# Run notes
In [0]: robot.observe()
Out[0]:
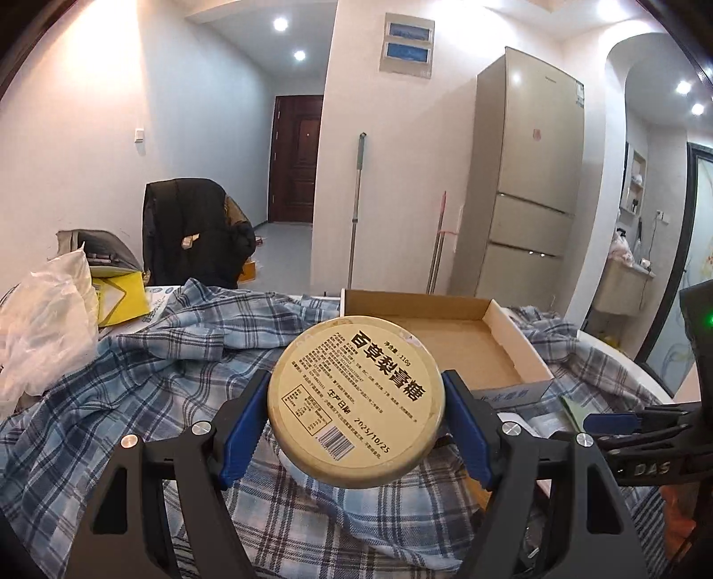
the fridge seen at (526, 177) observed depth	103.2 cm
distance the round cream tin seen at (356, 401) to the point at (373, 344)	2.4 cm
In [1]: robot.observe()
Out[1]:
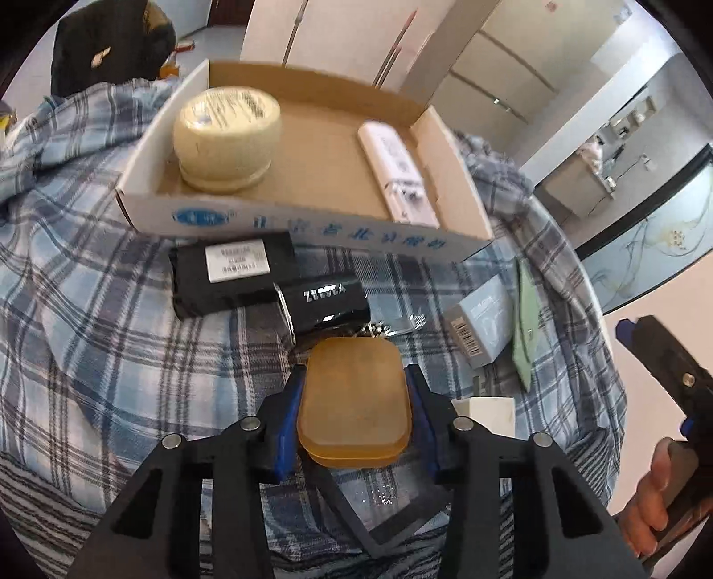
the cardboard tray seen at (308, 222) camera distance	14.0 cm
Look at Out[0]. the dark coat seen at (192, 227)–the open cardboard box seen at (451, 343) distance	134.7 cm
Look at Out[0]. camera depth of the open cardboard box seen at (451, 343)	35.7 cm
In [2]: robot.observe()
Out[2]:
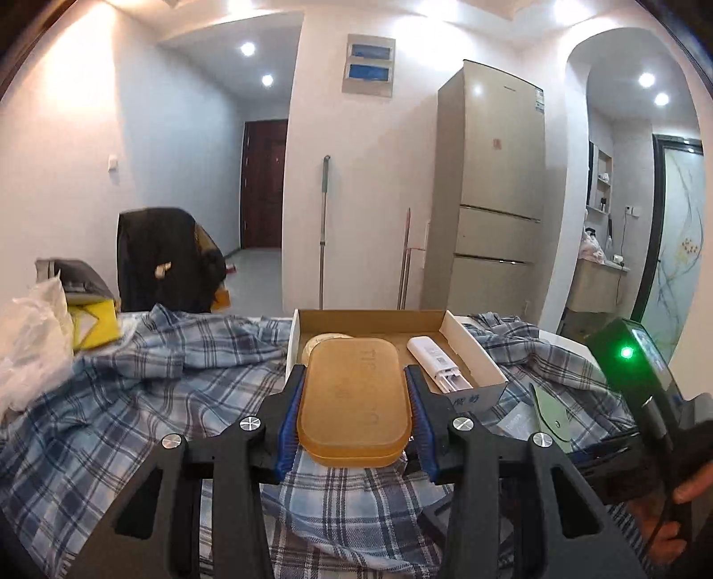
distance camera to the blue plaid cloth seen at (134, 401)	21.5 cm
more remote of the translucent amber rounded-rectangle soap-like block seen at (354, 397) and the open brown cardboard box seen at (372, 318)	the open brown cardboard box
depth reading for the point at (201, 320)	35.2 cm
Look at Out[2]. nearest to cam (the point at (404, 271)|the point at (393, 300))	the point at (404, 271)
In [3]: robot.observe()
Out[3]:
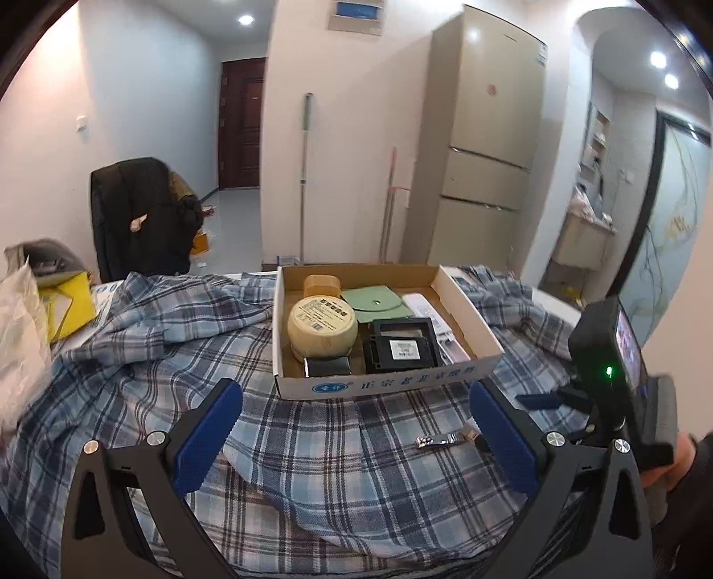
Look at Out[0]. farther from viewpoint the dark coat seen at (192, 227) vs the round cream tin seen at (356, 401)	the dark coat
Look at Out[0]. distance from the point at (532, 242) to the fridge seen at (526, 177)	33.7 cm
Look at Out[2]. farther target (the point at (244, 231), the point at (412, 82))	the point at (244, 231)
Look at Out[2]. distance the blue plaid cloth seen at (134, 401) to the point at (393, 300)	171.7 cm
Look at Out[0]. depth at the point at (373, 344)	10.6 cm
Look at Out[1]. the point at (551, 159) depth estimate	118.7 cm
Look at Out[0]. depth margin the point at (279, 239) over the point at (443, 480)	319.7 cm
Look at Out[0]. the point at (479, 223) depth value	131.8 cm
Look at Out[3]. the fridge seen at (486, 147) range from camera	105.6 cm
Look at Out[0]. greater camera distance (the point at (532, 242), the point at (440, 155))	the point at (440, 155)
